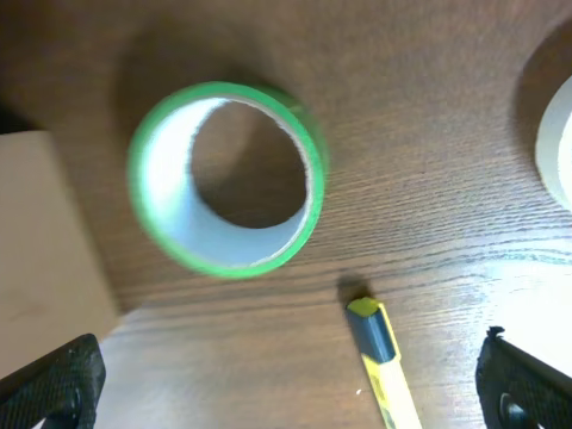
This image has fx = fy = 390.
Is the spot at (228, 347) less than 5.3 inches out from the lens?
No
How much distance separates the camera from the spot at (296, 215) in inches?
The spot at (296, 215) sits about 8.9 inches away.
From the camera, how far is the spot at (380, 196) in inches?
Depth: 8.5 inches.
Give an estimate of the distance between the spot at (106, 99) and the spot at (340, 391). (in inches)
Best guess: 9.3 inches.
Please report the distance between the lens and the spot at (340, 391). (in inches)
10.3 inches from the camera.
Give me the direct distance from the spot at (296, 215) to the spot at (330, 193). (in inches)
Roughly 0.9 inches.
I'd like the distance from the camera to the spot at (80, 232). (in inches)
Its depth is about 10.0 inches.
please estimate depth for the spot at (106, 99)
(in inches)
It's 8.8 inches away.
